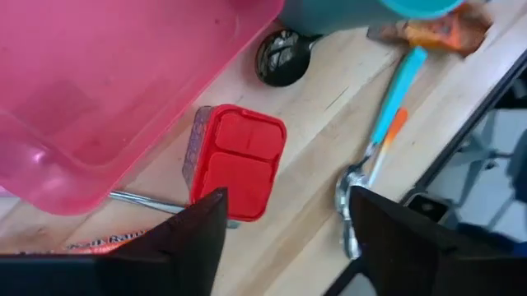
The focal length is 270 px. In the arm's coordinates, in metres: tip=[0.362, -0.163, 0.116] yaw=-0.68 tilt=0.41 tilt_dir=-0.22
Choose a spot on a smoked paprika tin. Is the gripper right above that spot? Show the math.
Smoked paprika tin: pixel (239, 160)
Spot straight below the gripper: (252, 169)
Gap right in the picture ≈ -0.007 m
Gap up in the picture ≈ 0.006 m
Picture right, in the arm's axes = (cos(yaw), sin(yaw)) = (cos(-0.68), sin(-0.68)) = (0.778, -0.629)
Picture up, in the arm's axes = (-sin(yaw), cos(yaw)) = (0.629, 0.778)
Move = gap right × picture right + gap up × picture up = -0.007 × (0.778, -0.629) + 0.006 × (0.629, 0.778) = (-0.002, 0.009) m
Goal = tip + move = (0.362, -0.163) + (-0.002, 0.009) = (0.360, -0.154) m
Distance to move = √((-0.002)² + 0.009²) = 0.009 m
Lined up (within 0.02 m)? 0.009 < 0.02, so yes
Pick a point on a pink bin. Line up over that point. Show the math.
Pink bin: pixel (108, 90)
Spot straight below the gripper: (252, 169)
Gap right in the picture ≈ -0.083 m
Gap up in the picture ≈ 0.049 m
Picture right, in the arm's axes = (cos(yaw), sin(yaw)) = (cos(-0.68), sin(-0.68)) = (0.778, -0.629)
Picture up, in the arm's axes = (-sin(yaw), cos(yaw)) = (0.629, 0.778)
Move = gap right × picture right + gap up × picture up = -0.083 × (0.778, -0.629) + 0.049 × (0.629, 0.778) = (-0.034, 0.090) m
Goal = tip + move = (0.362, -0.163) + (-0.034, 0.090) = (0.328, -0.073) m
Distance to move = √((-0.034)² + 0.090²) = 0.096 m
Lined up to begin with (within 0.02 m)? 0.096 ≥ 0.02, so no
